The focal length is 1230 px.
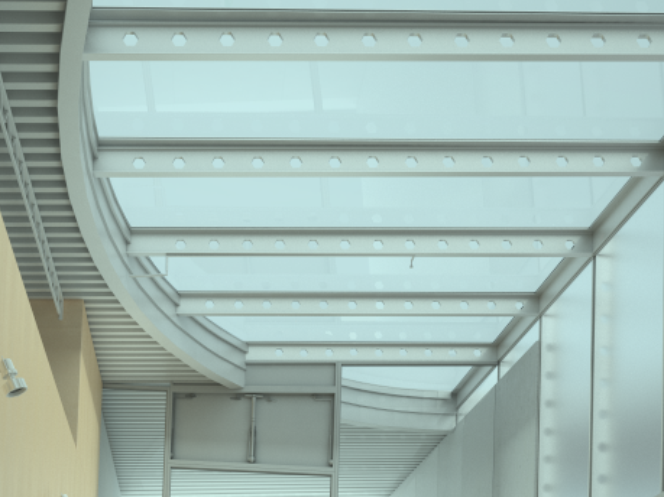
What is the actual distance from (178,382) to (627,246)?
571 centimetres

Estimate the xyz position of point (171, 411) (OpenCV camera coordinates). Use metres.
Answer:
(-1.87, 1.80, 14.67)

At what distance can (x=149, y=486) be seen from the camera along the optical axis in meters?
14.3

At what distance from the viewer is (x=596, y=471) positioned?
37.1 feet

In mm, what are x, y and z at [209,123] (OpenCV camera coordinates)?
(-922, -870, 10006)

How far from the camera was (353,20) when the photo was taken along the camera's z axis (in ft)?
29.0

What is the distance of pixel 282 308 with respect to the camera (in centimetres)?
1352

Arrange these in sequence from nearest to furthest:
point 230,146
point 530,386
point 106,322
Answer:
point 230,146
point 106,322
point 530,386

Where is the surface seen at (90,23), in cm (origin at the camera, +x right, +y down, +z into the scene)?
(-152, -133, 859)

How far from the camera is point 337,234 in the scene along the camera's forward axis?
12038mm

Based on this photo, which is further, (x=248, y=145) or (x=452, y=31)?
(x=248, y=145)

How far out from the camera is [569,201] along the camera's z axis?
38.3ft

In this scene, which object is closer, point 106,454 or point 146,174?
point 146,174

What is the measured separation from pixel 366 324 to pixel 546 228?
3.03 metres

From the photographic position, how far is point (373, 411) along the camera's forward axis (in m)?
15.0

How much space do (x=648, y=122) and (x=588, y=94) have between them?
0.73m

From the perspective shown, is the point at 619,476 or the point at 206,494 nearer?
the point at 619,476

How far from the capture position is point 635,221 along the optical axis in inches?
444

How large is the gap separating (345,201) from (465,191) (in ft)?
3.36

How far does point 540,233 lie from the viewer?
1227 centimetres

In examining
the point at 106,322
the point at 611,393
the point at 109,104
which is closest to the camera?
the point at 109,104

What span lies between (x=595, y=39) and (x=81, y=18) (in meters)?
3.55

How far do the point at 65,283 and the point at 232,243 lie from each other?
1558mm
